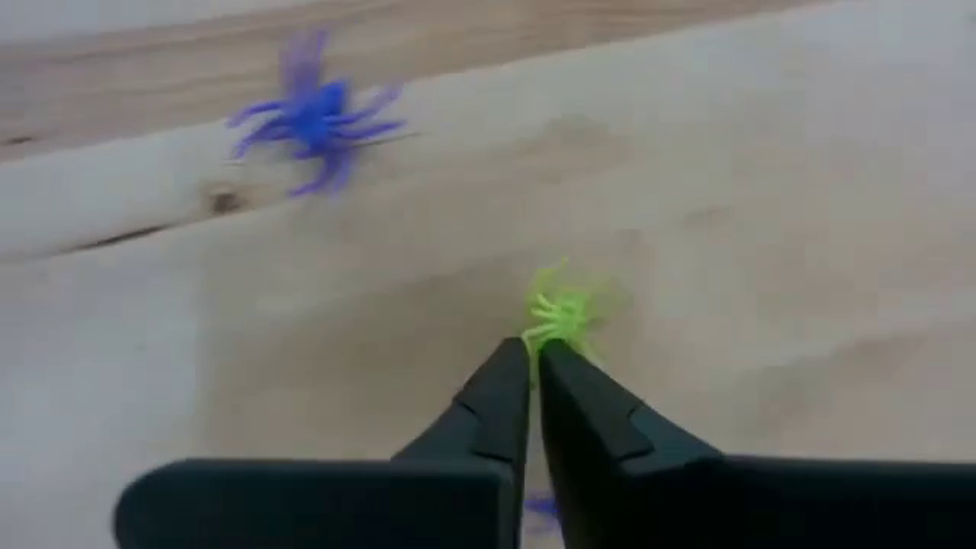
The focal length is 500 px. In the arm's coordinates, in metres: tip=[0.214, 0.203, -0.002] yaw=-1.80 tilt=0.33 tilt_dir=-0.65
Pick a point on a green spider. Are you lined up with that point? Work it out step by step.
Green spider: at (565, 311)
Spot straight below the gripper: (531, 359)
Error right in the picture ≈ 0.009 m
Error up in the picture ≈ 0.011 m
Picture right, in the arm's axes = (cos(yaw), sin(yaw)) = (cos(-1.80), sin(-1.80)) = (-0.227, -0.974)
Picture up, in the arm's axes = (-sin(yaw), cos(yaw)) = (0.974, -0.227)
Move = error right × picture right + error up × picture up = 0.009 × (-0.227, -0.974) + 0.011 × (0.974, -0.227) = (0.009, -0.011) m
New position = tip + move = (0.214, 0.203) + (0.009, -0.011) = (0.223, 0.192) m
Distance to move = √(0.009² + (-0.011)²) = 0.014 m
Lined up (within 0.02 m)? 0.014 < 0.02, so yes
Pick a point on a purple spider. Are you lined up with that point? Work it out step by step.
Purple spider: at (313, 113)
Spot straight below the gripper: (531, 359)
Error right in the picture ≈ -0.046 m
Error up in the picture ≈ 0.054 m
Picture right, in the arm's axes = (cos(yaw), sin(yaw)) = (cos(-1.80), sin(-1.80)) = (-0.227, -0.974)
Picture up, in the arm's axes = (-sin(yaw), cos(yaw)) = (0.974, -0.227)
Move = error right × picture right + error up × picture up = -0.046 × (-0.227, -0.974) + 0.054 × (0.974, -0.227) = (0.063, 0.033) m
New position = tip + move = (0.214, 0.203) + (0.063, 0.033) = (0.277, 0.236) m
Distance to move = √(0.063² + 0.033²) = 0.071 m
Lined up (within 0.02 m)? 0.071 ≥ 0.02, so no
